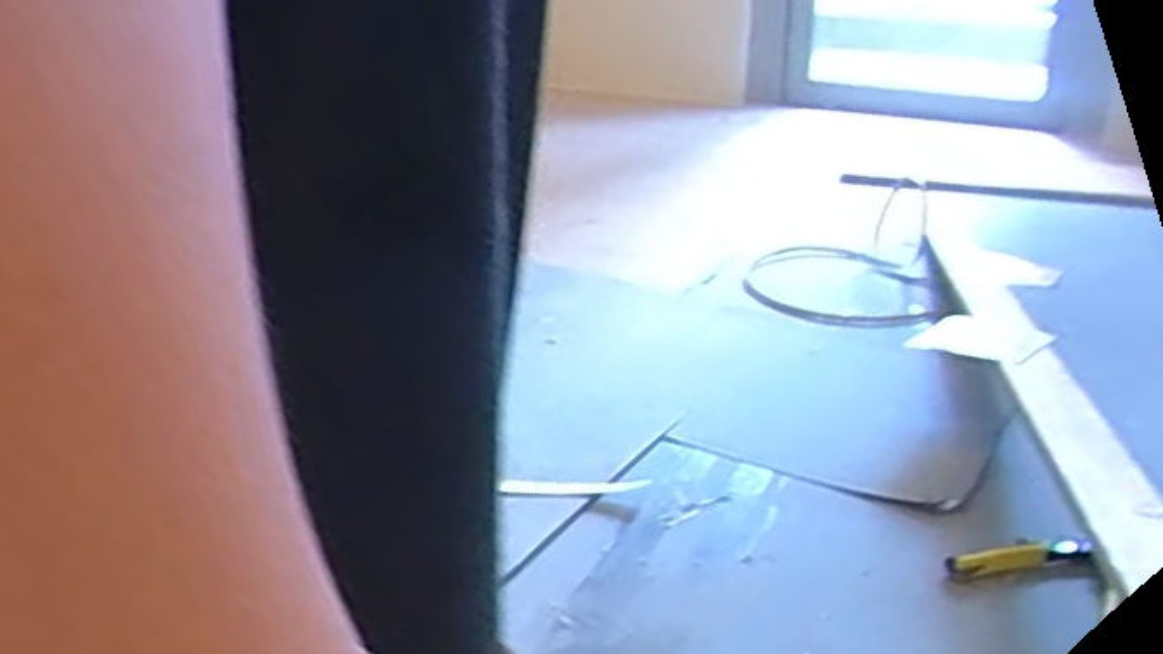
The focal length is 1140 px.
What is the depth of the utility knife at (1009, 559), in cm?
109.2
